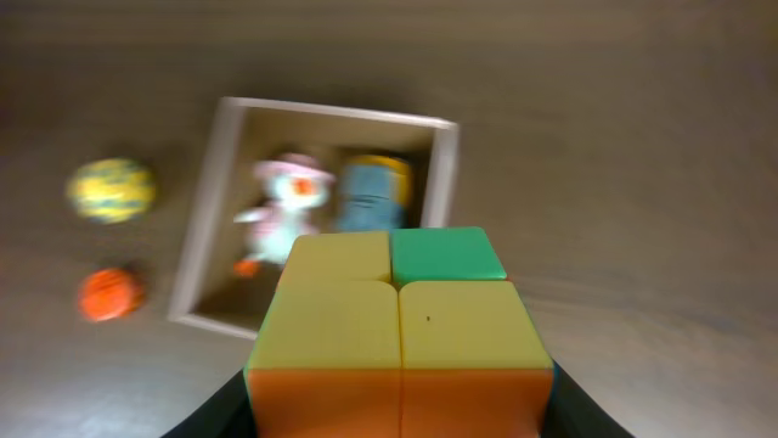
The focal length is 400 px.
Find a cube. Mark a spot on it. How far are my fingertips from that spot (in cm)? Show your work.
Where the fingertips would meet: at (384, 362), depth ≈ 9.5 cm
Cube: at (435, 253), depth ≈ 9.2 cm
Ahead = object depth - fingertip depth = 9.2 - 9.5 = -0.3 cm
Right of the fingertips ≈ 1.2 cm
Down from the fingertips ≈ -2.6 cm
Distance = √(ahead² + right² + down²) = √((-0.3)² + 1.2² + (-2.6)²) = 2.9 cm
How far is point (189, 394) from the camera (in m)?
0.40
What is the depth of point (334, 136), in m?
0.36
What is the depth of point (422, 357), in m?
0.07
